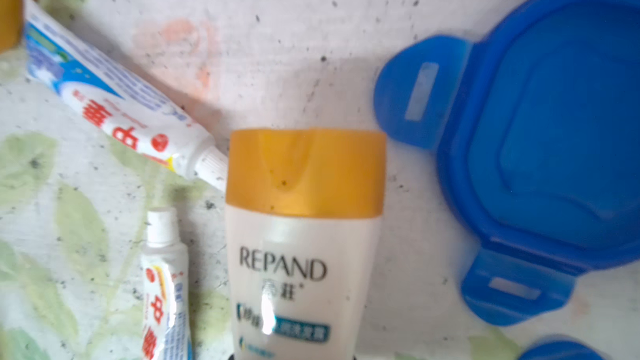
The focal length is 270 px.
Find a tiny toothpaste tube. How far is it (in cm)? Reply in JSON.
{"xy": [108, 95], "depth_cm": 9.6}
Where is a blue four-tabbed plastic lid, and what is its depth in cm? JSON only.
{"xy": [542, 108], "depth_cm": 8.7}
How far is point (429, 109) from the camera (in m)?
0.092
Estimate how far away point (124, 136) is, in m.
0.093
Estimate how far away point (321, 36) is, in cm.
9.6
